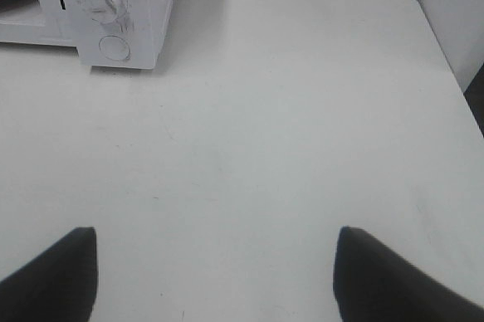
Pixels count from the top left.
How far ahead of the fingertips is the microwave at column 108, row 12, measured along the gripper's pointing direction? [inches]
14.3 inches
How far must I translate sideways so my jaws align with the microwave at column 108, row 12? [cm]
10.9 centimetres to the left
